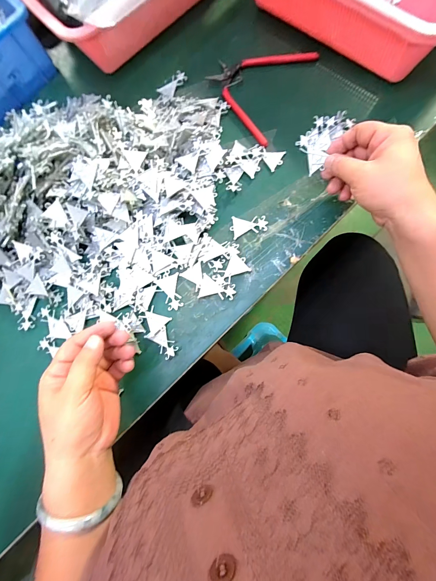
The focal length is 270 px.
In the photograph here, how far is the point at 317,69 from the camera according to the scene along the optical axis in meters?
0.372

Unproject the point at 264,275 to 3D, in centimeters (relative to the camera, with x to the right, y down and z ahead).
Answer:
(5.6, -1.8, 32.7)

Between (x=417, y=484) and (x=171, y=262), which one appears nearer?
(x=417, y=484)

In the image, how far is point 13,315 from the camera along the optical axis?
0.352 m

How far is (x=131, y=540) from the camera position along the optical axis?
0.537 feet

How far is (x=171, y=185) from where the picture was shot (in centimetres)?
32.8

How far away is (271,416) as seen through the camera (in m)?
0.181

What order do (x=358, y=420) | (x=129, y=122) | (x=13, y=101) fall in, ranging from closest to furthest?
1. (x=358, y=420)
2. (x=129, y=122)
3. (x=13, y=101)

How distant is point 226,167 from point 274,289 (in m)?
0.713

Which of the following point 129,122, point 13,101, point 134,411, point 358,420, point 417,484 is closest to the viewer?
point 417,484

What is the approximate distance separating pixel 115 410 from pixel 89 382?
0.052 m

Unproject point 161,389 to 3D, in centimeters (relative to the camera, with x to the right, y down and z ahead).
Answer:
(-6.6, 11.7, 32.0)

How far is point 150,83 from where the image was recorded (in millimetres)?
417

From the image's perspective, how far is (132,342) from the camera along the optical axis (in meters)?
0.320

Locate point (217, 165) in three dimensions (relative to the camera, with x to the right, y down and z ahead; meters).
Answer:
(-0.001, -0.158, 0.345)

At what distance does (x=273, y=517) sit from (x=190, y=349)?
0.198 meters

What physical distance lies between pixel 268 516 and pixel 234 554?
0.077ft

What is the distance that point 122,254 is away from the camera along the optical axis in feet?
1.125

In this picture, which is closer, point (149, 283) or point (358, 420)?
point (358, 420)

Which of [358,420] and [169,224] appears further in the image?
[169,224]

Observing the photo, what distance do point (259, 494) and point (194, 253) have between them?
0.247 m

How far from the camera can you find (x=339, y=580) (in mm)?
115

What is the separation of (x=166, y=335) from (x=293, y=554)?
0.757 ft
